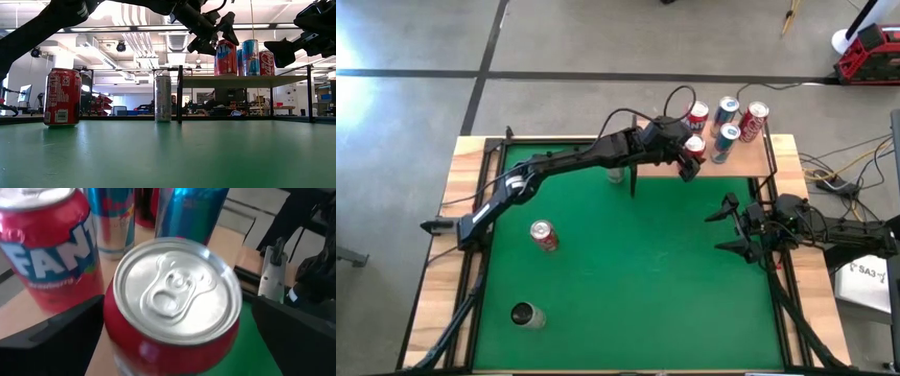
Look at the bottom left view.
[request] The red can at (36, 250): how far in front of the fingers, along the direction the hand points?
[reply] About 1.8 centimetres.
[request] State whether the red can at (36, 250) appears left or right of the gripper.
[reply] Confirmed: left.
